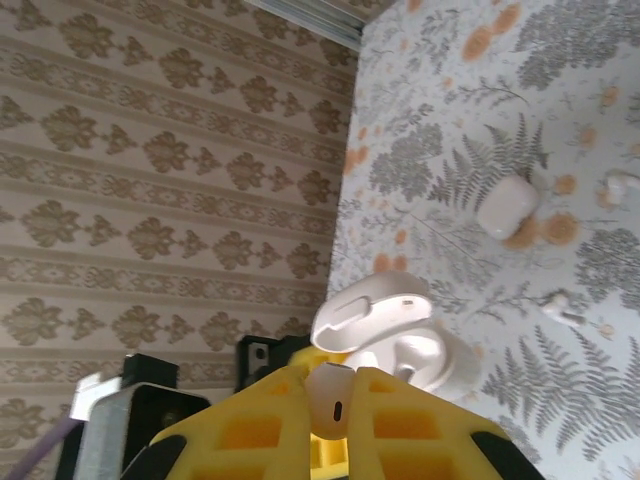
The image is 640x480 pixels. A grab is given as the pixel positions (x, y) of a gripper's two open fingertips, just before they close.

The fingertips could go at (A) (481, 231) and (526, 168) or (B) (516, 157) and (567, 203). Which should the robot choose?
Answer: A

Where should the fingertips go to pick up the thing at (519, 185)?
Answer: [[479, 194], [549, 228]]

